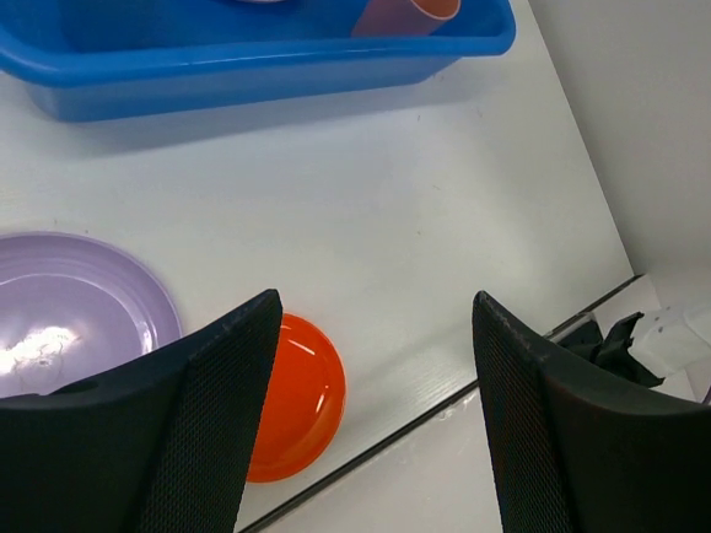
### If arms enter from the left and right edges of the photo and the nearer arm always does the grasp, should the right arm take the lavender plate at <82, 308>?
No.

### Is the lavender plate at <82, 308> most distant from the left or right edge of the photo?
Right.

